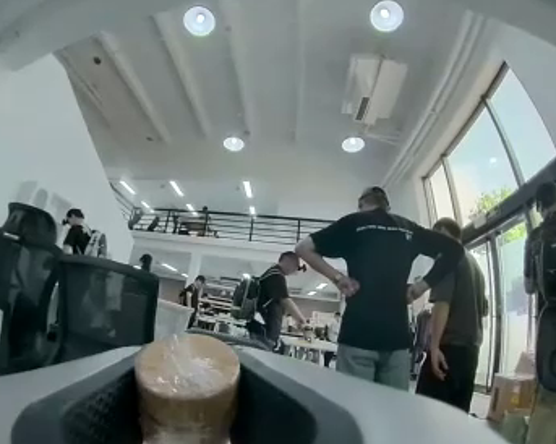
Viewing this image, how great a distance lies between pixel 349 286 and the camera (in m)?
1.224

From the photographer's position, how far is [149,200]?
7169 mm

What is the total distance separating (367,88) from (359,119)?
66.2 cm

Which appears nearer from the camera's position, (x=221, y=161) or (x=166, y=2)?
(x=166, y=2)

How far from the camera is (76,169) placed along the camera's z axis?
262.8 cm

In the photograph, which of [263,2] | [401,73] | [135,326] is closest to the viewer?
[135,326]

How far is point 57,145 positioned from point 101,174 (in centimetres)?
114.1

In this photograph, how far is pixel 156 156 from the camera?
270.26 inches

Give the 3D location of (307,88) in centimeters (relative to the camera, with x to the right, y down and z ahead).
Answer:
(82.1, -309.0, 553.0)

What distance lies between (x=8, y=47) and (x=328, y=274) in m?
2.891

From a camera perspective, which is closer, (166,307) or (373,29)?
(166,307)

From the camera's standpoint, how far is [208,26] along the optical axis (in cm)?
325.2

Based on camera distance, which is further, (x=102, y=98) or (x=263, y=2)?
(x=102, y=98)

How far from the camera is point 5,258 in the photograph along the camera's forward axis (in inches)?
24.91

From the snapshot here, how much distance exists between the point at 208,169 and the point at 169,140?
163.7 cm

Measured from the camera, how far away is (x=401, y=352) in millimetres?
1106

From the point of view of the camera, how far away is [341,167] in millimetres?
7257

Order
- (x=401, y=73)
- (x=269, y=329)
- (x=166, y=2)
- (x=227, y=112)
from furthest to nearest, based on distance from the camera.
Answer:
(x=227, y=112) → (x=401, y=73) → (x=269, y=329) → (x=166, y=2)

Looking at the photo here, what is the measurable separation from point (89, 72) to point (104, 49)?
0.906 metres

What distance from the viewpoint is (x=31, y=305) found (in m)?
0.688

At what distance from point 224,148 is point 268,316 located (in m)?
6.009

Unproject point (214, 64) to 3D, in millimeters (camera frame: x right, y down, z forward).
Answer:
(-1245, -3703, 4992)

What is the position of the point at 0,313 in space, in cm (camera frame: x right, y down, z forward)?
(-116.8, 43.5, 57.8)
